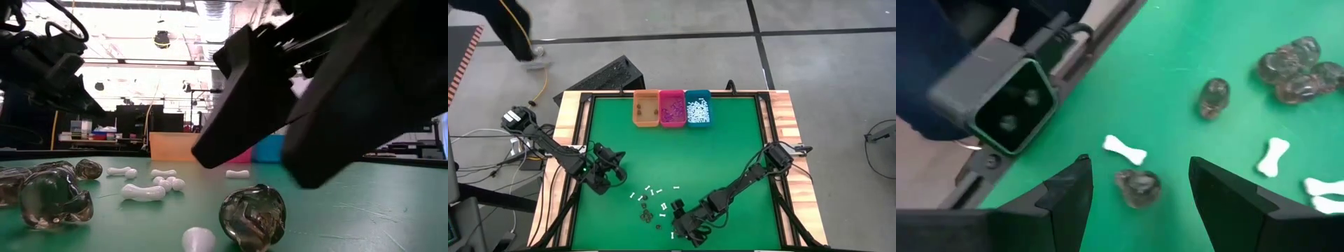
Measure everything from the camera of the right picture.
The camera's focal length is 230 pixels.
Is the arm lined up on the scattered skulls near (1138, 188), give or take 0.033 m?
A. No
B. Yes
B
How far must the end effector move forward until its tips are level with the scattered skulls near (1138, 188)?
0.010 m
